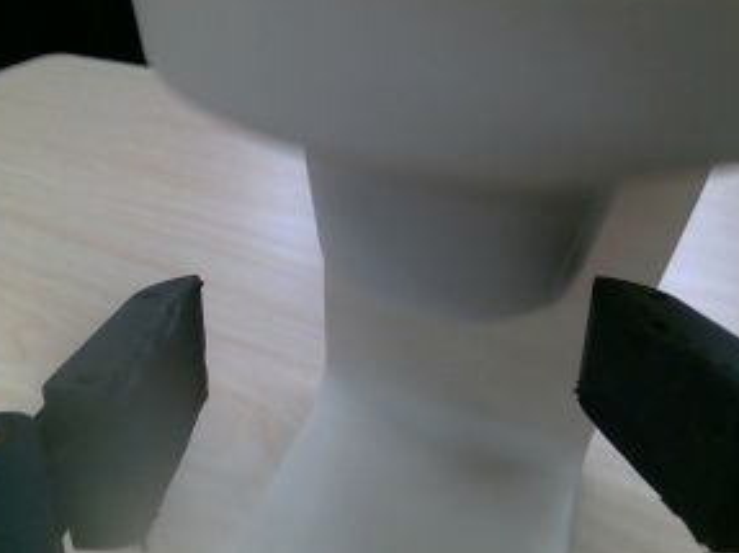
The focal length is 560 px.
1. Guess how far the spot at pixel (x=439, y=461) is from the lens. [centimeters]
21.1
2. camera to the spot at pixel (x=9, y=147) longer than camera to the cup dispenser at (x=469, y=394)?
Yes
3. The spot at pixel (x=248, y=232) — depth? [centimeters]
34.9
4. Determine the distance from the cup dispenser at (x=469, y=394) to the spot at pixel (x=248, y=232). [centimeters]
19.0
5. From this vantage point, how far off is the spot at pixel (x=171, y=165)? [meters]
0.422
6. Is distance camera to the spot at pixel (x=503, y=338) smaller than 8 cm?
No
